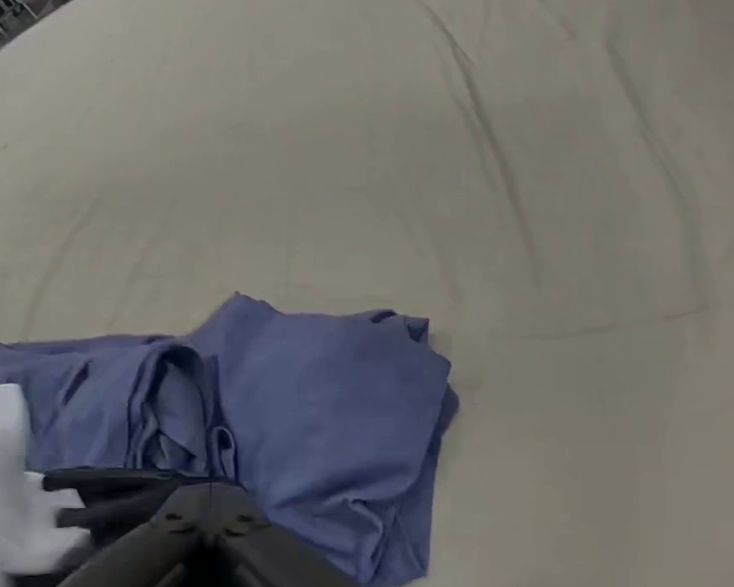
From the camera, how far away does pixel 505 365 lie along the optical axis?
0.891ft

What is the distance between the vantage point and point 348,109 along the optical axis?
409 mm

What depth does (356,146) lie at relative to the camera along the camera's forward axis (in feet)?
1.256

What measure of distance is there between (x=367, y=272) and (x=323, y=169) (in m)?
0.109

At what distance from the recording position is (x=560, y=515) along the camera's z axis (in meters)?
0.224

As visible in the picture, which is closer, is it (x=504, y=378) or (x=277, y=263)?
(x=504, y=378)

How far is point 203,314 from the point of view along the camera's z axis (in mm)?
336

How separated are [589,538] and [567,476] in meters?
0.036

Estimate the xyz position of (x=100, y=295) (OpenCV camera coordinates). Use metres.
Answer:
(-0.240, 0.002, 0.376)

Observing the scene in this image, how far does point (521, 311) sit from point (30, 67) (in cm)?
118.2

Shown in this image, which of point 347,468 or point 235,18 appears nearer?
point 347,468

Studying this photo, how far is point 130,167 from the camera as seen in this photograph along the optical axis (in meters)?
0.460

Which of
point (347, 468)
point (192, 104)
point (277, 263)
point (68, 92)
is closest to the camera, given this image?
point (347, 468)

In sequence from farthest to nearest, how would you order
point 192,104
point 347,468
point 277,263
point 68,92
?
point 68,92, point 192,104, point 277,263, point 347,468

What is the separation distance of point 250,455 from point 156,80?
0.534 m

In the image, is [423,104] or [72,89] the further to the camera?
[72,89]

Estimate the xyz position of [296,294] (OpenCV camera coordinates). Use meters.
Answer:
(-0.049, 0.001, 0.328)

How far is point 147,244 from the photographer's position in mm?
392

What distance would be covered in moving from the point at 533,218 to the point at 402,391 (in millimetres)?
152

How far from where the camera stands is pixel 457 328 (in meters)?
0.289

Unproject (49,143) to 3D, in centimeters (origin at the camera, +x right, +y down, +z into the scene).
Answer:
(-46.2, -23.6, 56.4)

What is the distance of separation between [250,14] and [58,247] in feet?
1.357

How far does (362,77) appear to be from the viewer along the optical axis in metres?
0.427
